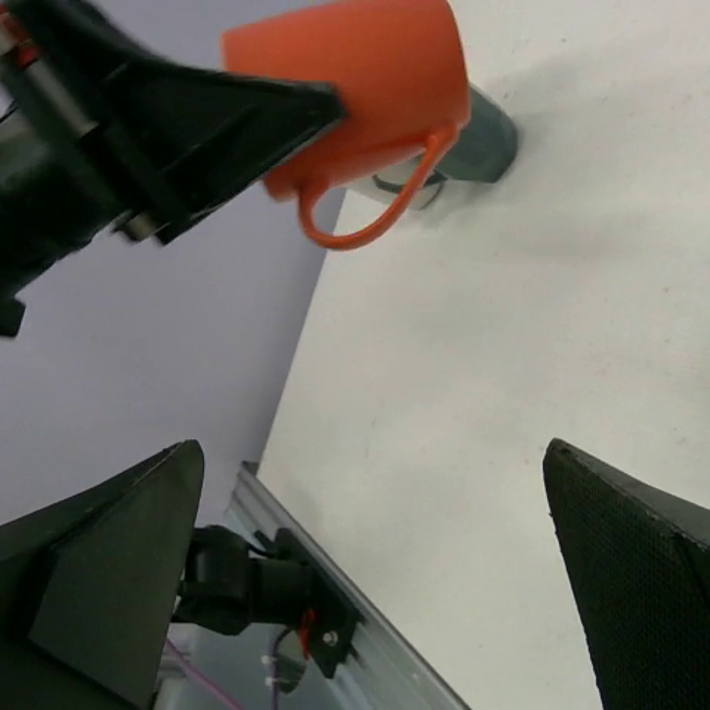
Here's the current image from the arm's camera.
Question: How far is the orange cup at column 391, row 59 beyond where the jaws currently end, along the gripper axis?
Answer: Approximately 0.170 m.

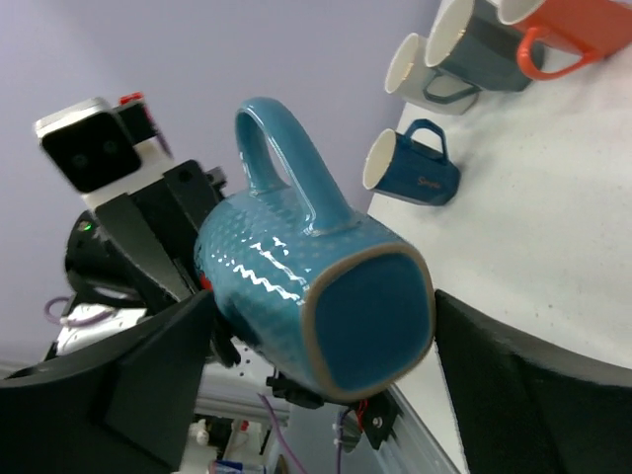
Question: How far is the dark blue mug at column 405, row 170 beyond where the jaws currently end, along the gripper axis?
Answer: Approximately 0.294 m.

